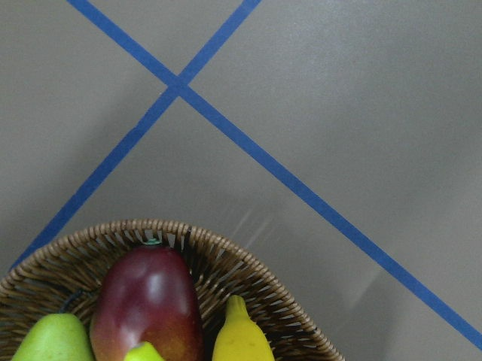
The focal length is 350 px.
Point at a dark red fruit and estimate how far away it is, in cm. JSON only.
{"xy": [151, 297], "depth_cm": 20.0}
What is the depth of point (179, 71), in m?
0.261
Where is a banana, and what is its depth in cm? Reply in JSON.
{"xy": [241, 339], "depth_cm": 18.9}
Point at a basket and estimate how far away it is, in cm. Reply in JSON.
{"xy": [248, 274], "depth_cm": 22.9}
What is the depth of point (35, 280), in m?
0.219
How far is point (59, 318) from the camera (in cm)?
21.2
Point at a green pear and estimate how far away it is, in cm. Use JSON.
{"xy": [53, 339], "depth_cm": 20.3}
